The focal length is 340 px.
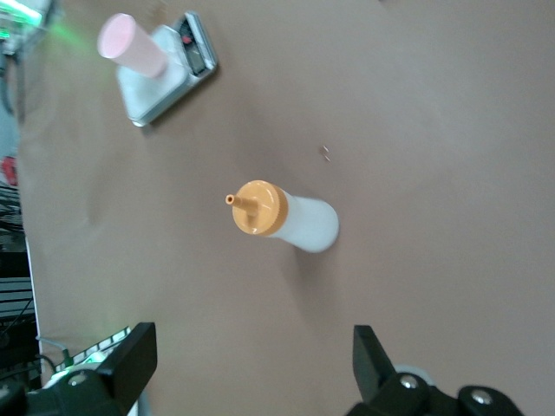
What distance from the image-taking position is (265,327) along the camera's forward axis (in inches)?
18.54

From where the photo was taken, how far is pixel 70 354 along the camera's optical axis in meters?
0.650

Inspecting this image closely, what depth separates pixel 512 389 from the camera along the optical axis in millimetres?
337

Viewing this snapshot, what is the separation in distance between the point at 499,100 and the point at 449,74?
66 mm

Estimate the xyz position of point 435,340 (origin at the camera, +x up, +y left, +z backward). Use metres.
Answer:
(-0.147, -0.175, -0.374)

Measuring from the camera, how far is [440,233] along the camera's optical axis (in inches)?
15.35

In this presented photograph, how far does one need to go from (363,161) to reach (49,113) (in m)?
0.795

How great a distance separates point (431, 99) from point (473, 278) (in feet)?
0.728

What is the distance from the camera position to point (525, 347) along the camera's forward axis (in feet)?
1.108

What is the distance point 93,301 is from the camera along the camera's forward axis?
644 millimetres

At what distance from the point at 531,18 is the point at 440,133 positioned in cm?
15.8

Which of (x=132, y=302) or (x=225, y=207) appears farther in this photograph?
(x=132, y=302)

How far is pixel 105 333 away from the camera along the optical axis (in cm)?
61.6

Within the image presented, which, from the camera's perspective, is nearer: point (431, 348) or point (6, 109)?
point (431, 348)

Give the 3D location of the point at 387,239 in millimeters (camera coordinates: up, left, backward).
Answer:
(-37, -133, -416)

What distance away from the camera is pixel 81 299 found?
662 millimetres

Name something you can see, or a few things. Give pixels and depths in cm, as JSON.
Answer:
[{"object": "pink cup", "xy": [130, 43], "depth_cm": 52.2}, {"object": "sauce bottle", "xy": [286, 221], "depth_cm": 32.7}]
